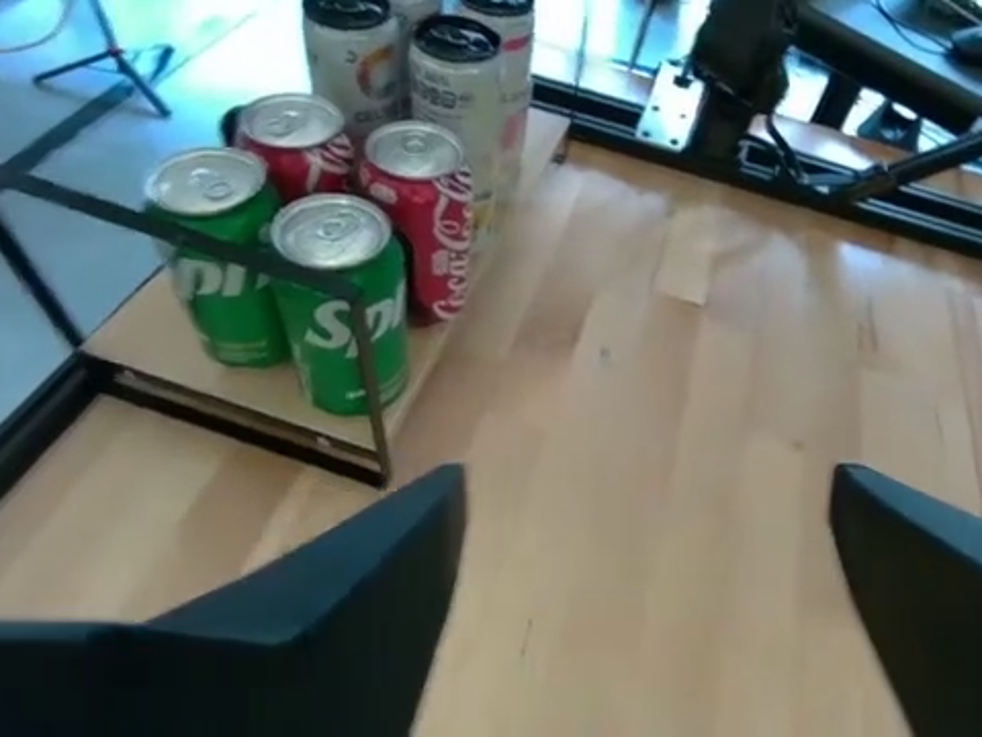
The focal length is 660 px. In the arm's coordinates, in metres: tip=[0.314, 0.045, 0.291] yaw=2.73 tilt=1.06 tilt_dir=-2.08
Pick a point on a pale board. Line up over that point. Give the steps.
Pale board: at (138, 355)
Where the gripper would land: below the image
Error right in the image ≈ -0.244 m
Error up in the image ≈ 0.213 m
Image right, in the arm's axes = (cos(yaw), sin(yaw)) = (cos(2.73), sin(2.73)) = (-0.916, 0.400)
Image up, in the arm's axes = (-sin(yaw), cos(yaw)) = (-0.400, -0.916)
Move = error right × image right + error up × image up = -0.244 × (-0.916, 0.400) + 0.213 × (-0.400, -0.916) = (0.138, -0.293) m
Target = tip + move = (0.314, 0.045) + (0.138, -0.293) = (0.452, -0.248) m
Distance to move = √(0.138² + (-0.293)²) = 0.324 m
Lined up to begin with (within 0.02 m)? 0.324 ≥ 0.02, so no
